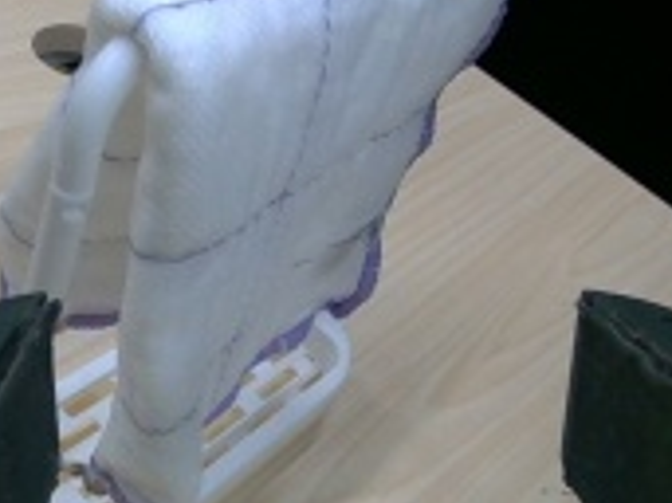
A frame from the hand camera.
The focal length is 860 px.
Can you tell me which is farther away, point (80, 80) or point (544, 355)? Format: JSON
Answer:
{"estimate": "point (544, 355)"}
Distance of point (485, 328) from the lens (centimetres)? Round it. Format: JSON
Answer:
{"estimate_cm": 41}
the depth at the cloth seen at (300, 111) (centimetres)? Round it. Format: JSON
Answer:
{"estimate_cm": 16}
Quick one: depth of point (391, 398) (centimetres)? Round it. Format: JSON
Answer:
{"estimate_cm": 36}
